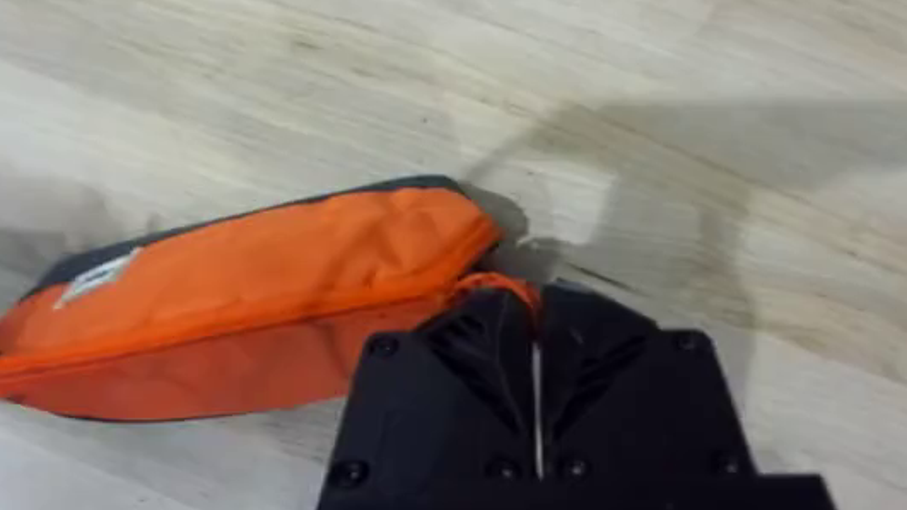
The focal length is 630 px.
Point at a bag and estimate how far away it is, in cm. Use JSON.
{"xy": [238, 297], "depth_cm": 21.9}
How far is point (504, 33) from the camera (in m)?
0.283
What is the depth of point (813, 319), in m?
0.281
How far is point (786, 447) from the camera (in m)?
0.287
